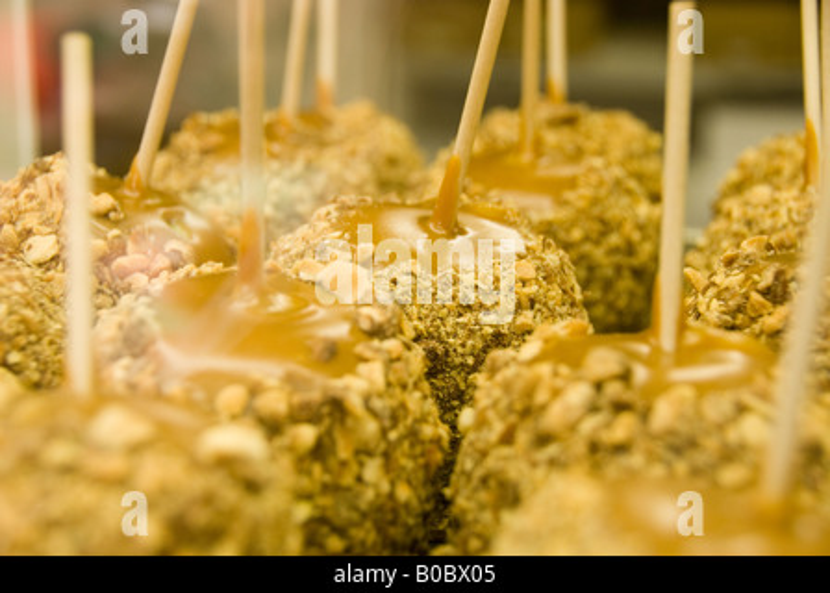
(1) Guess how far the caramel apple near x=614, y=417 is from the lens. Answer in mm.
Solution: Roughly 306 millimeters.
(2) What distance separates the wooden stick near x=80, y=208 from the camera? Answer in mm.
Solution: Roughly 300 millimeters.
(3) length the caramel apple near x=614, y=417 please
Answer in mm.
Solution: Roughly 88 millimeters.
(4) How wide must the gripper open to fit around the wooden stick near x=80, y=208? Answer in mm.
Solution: Roughly 5 millimeters.
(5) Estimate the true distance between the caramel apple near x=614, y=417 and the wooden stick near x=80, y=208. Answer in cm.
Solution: Roughly 13.6 centimeters.
